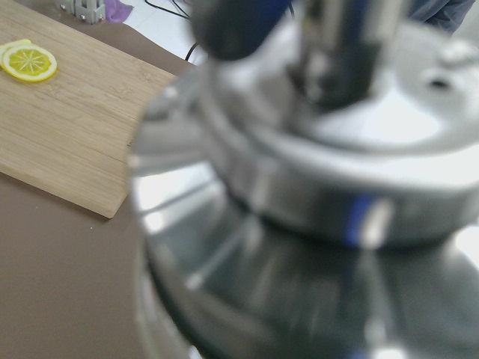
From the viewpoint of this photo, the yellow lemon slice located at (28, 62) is 43.3 cm away.
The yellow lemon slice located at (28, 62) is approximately 6.1 cm in width.
